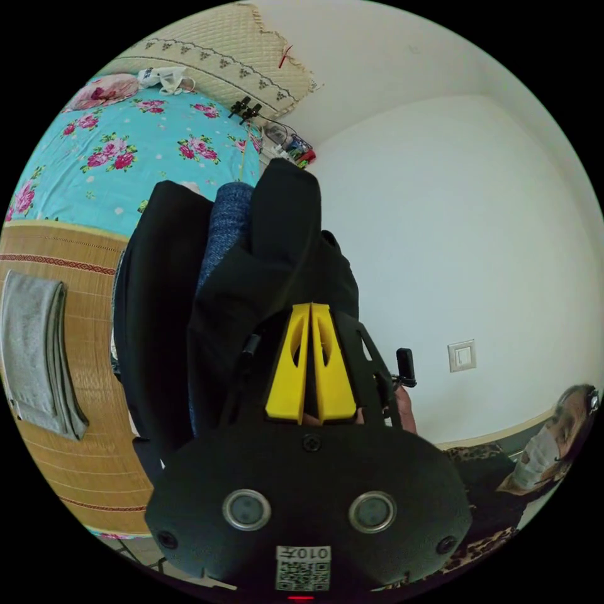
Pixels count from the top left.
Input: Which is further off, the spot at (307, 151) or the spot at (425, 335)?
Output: The spot at (307, 151).
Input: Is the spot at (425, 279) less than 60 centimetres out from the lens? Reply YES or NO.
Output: NO.
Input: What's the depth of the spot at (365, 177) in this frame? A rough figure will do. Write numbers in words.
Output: One hundred six centimetres.
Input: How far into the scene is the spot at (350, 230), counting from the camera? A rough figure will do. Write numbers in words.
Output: One hundred fourteen centimetres.
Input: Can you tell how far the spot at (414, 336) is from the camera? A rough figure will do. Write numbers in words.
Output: Eighty-eight centimetres.
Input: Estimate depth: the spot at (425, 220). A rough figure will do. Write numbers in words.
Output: Eighty-four centimetres.
